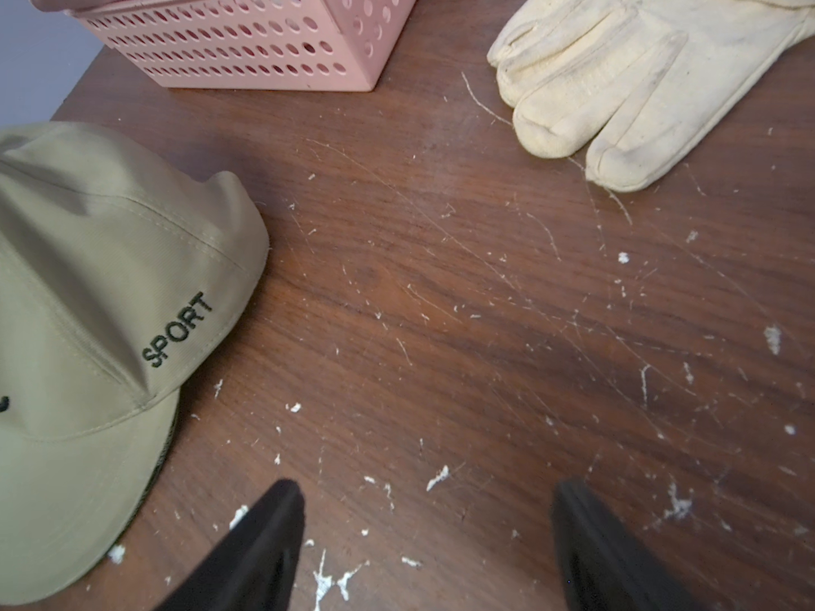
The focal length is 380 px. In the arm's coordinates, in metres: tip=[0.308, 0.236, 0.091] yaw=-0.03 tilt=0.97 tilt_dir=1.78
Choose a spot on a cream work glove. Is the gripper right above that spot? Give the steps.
Cream work glove: at (645, 38)
Spot straight below the gripper: (472, 495)
Offset right in the image ≈ 0.110 m
Offset up in the image ≈ 0.200 m
Image right, in the arm's axes = (cos(yaw), sin(yaw)) = (cos(-0.03), sin(-0.03)) = (1.000, -0.030)
Image up, in the arm's axes = (-sin(yaw), cos(yaw)) = (0.030, 1.000)
Move = offset right * image right + offset up * image up = 0.110 * (1.000, -0.030) + 0.200 * (0.030, 1.000) = (0.116, 0.197) m
Goal = tip + move = (0.308, 0.236) + (0.116, 0.197) = (0.424, 0.433) m
Distance to move = sqrt(0.116^2 + 0.197^2) = 0.229 m
Lined up (within 0.02 m)? 0.229 >= 0.02, so no
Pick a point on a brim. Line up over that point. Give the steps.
Brim: at (51, 498)
Spot straight below the gripper: (472, 495)
Offset right in the image ≈ -0.264 m
Offset up in the image ≈ -0.005 m
Image right, in the arm's axes = (cos(yaw), sin(yaw)) = (cos(-0.03), sin(-0.03)) = (1.000, -0.030)
Image up, in the arm's axes = (-sin(yaw), cos(yaw)) = (0.030, 1.000)
Move = offset right * image right + offset up * image up = -0.264 * (1.000, -0.030) + (-0.005) * (0.030, 1.000) = (-0.264, 0.003) m
Goal = tip + move = (0.308, 0.236) + (-0.264, 0.003) = (0.044, 0.239) m
Distance to move = sqrt((-0.264)^2 + 0.003^2) = 0.264 m
Lined up to begin with (within 0.02 m)? 0.264 >= 0.02, so no
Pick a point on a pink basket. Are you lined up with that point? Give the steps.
Pink basket: at (303, 29)
Spot straight below the gripper: (472, 495)
Offset right in the image ≈ -0.078 m
Offset up in the image ≈ 0.244 m
Image right, in the arm's axes = (cos(yaw), sin(yaw)) = (cos(-0.03), sin(-0.03)) = (1.000, -0.030)
Image up, in the arm's axes = (-sin(yaw), cos(yaw)) = (0.030, 1.000)
Move = offset right * image right + offset up * image up = -0.078 * (1.000, -0.030) + 0.244 * (0.030, 1.000) = (-0.071, 0.246) m
Goal = tip + move = (0.308, 0.236) + (-0.071, 0.246) = (0.237, 0.482) m
Distance to move = sqrt((-0.071)^2 + 0.246^2) = 0.256 m
Lined up (within 0.02 m)? 0.256 >= 0.02, so no
